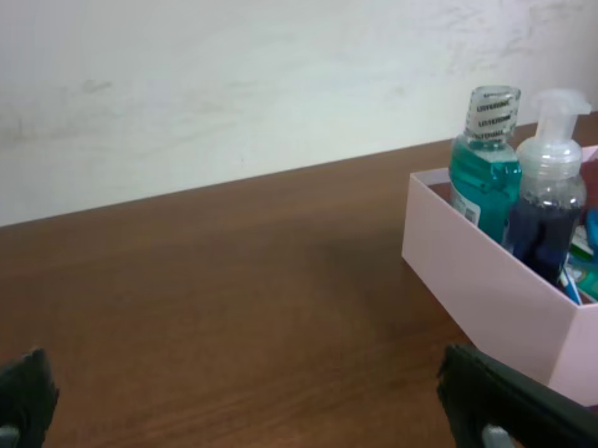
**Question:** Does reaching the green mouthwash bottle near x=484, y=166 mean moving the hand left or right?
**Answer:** right

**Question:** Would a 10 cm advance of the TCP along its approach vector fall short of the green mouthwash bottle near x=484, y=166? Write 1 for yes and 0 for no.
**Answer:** 1

